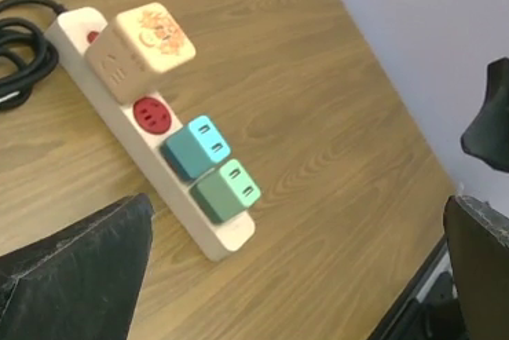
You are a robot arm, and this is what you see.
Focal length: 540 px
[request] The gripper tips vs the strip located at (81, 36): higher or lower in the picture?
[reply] Lower
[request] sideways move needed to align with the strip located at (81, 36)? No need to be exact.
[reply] 19 cm to the left
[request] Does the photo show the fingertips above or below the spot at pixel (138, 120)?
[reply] Below
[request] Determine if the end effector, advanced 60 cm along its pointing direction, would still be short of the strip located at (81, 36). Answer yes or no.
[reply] No
